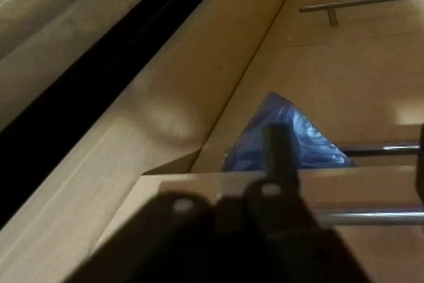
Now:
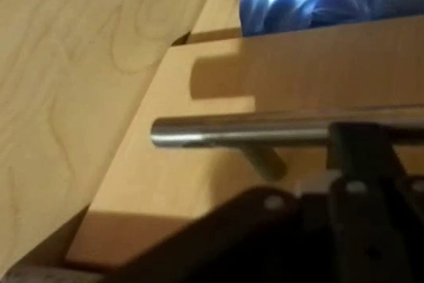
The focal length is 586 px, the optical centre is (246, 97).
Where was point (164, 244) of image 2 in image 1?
on the gripper
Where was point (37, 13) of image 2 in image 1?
[90, 182]
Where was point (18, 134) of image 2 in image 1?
[71, 254]
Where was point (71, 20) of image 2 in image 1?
[105, 188]
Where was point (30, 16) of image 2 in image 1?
[87, 183]
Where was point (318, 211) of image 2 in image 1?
on the gripper
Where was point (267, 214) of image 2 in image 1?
on the gripper
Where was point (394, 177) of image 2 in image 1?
on the gripper
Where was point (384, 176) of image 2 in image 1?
on the gripper
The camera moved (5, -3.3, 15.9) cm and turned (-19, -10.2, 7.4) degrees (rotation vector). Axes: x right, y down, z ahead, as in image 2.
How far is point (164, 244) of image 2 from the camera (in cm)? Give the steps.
Same point in image 1: it moves with the camera, so can't triangulate
Depth ≈ 10.7 cm
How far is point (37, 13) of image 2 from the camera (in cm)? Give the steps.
Same point in image 1: (90, 182)
Lens distortion: small
With the camera's turn undone = (90, 182) rotated by (19, 10.2, -7.4) degrees = (197, -1)
Parallax in x = 197 − 37 = 160 px
Pixels from centre = 197 − 246 = -49 px
Depth = (focal length × move right − pixels from centre × move ahead) / parallax = (586 × 5 − (-49) × 15.9) / 160 = (2930 − (-779.1)) / 160 = 3709.1 / 160 = 23.2 cm
